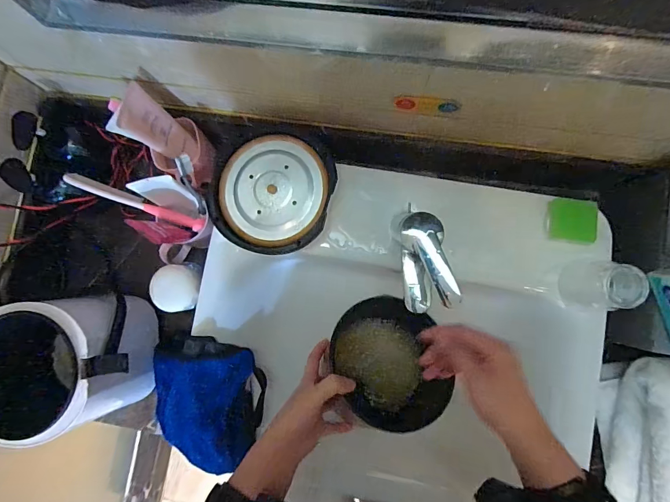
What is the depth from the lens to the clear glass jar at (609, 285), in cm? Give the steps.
Edge pixels: (558, 277), (649, 293)
Physical size parallel to the image plane ≈ 11.2 cm
Apparent size = √((649 − 558)² + (293 − 277)²) = 92 px
Focal length ≈ 370 px
Depth = focal length × physical size / apparent size = 370 × 11.2 / 92 = 45.0 cm
